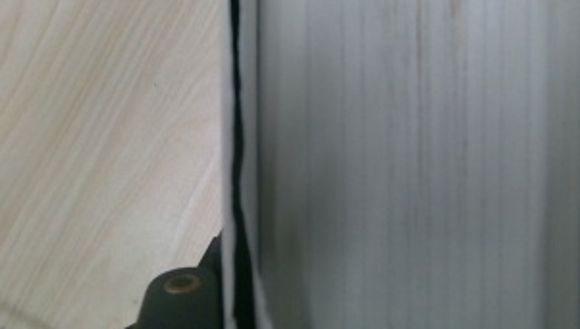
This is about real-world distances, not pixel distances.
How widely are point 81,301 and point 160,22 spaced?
0.561 feet

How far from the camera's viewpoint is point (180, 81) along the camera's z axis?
25.6cm

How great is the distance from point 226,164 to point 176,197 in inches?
1.38

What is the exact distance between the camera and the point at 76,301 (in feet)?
0.820

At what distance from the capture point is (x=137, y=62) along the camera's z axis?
0.259 meters

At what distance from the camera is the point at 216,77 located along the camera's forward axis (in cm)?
25.5

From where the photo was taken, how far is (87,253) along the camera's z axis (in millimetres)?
252

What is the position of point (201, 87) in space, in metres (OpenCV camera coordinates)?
(-0.052, -0.045, 0.255)

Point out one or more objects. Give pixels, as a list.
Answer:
- page block [426,176]

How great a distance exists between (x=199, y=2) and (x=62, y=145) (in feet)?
0.383

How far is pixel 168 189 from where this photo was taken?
0.252 meters

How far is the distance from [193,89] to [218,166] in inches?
1.90

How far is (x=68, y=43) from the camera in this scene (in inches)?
10.31

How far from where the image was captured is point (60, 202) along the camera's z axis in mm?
255

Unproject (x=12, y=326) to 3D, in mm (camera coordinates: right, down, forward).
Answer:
(-161, 95, 251)
